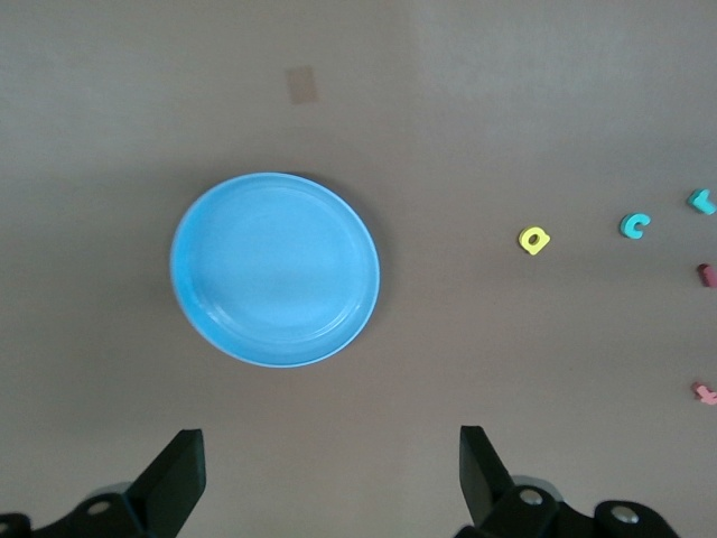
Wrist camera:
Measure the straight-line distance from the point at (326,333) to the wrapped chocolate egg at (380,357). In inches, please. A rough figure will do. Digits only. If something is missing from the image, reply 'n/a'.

n/a

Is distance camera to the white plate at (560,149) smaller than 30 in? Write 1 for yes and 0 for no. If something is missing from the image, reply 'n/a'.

n/a

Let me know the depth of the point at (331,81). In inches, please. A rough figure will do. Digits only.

15

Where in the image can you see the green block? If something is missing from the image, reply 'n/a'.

n/a

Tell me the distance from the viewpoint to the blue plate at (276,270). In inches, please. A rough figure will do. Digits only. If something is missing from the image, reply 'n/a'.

17

